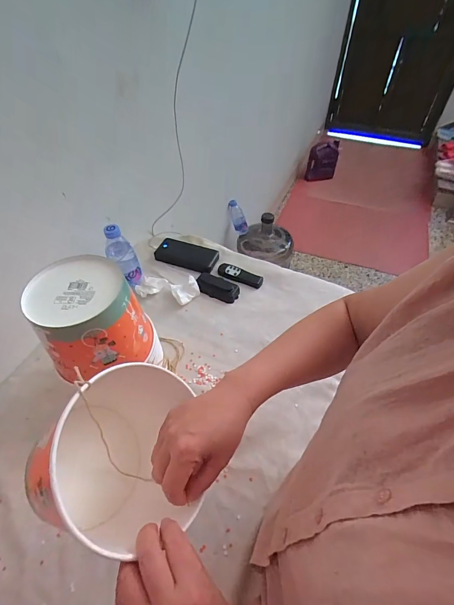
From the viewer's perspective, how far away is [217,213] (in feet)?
4.79

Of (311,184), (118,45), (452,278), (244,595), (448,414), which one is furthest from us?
(311,184)

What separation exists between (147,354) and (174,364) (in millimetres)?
142

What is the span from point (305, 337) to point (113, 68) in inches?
25.68

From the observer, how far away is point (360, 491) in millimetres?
231

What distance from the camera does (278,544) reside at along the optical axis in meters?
0.33

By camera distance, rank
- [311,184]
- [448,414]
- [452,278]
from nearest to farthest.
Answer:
[448,414]
[452,278]
[311,184]

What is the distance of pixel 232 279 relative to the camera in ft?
2.50

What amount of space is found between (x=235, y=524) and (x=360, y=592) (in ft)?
1.01

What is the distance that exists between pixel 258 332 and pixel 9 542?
0.51 m

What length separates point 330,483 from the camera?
0.866ft

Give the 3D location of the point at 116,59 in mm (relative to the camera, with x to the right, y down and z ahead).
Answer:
(-214, -468, 608)

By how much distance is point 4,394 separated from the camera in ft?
1.88

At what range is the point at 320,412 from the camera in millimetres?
565

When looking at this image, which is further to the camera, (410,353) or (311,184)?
(311,184)

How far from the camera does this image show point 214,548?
1.419ft

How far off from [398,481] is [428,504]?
0.090 feet

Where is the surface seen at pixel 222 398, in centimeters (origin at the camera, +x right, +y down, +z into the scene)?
(-0.4, 9.9, 32.6)

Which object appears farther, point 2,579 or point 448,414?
point 2,579

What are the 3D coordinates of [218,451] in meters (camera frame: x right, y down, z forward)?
(-0.008, 0.143, 0.303)

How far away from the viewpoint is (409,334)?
259 mm

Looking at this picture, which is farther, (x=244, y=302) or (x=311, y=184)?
(x=311, y=184)

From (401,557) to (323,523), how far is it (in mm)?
82
